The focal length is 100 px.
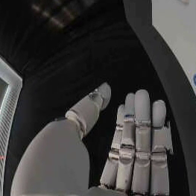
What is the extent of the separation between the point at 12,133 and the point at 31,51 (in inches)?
40.11

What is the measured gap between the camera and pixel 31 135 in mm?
960

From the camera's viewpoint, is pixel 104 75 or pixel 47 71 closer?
pixel 104 75

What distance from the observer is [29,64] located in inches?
56.50

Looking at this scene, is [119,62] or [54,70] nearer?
[119,62]

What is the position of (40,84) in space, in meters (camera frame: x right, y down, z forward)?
(-0.769, -0.177, 1.255)

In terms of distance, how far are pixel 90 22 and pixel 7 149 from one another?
5.943 ft

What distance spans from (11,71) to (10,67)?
0.068 meters

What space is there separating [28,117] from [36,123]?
239mm

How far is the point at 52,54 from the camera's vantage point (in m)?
1.427

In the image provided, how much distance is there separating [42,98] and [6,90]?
81.5 cm

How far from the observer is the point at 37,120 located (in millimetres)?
1008

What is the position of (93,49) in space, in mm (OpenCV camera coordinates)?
(-45, -412, 1060)

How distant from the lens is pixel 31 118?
107.8 cm

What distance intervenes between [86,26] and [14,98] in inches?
55.41

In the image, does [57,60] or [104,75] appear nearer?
[104,75]

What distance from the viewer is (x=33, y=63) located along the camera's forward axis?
1447mm

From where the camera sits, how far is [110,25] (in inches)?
43.39

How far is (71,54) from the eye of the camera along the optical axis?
119.5cm

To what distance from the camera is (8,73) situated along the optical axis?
1.255 metres

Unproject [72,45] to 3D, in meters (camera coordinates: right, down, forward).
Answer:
(-0.315, -0.556, 1.264)
